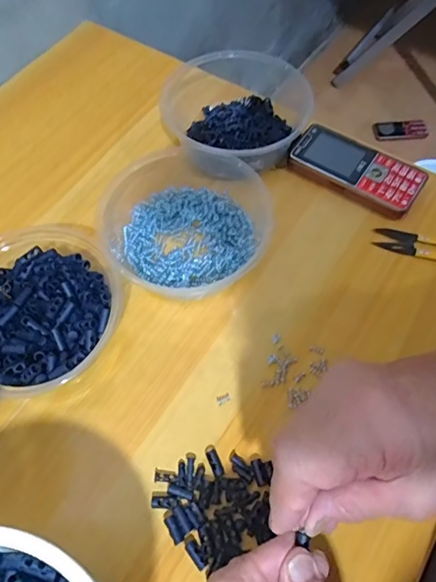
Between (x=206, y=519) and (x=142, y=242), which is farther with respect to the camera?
(x=142, y=242)

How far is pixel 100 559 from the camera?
0.30m

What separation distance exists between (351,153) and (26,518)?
1.369ft

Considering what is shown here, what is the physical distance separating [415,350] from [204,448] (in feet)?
0.66

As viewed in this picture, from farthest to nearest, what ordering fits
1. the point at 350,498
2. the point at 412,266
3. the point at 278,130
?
1. the point at 278,130
2. the point at 412,266
3. the point at 350,498

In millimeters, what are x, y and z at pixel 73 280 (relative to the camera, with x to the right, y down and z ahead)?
(-120, -9, 369)

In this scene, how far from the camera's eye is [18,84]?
518mm

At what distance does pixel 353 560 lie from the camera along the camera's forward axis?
298 millimetres

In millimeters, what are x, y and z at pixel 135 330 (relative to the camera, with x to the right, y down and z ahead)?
(-71, 34, 383)

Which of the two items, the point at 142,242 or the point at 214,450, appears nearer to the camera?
the point at 214,450

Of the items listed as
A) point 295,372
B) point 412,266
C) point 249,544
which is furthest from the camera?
point 412,266

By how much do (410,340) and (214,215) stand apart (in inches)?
8.13

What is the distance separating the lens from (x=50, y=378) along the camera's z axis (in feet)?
1.03

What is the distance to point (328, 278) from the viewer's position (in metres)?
0.40

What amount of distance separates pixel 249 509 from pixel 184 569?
5.7 cm

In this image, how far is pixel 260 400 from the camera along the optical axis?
13.94 inches

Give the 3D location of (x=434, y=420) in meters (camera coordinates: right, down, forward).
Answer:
(0.098, 0.058, 0.205)

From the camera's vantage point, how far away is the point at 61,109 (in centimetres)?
50.3

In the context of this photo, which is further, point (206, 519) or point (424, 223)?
point (424, 223)

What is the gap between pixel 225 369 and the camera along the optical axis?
14.40 inches

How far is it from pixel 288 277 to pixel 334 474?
0.22 meters

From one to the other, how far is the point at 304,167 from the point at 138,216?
172mm

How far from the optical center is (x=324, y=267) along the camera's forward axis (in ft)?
1.32
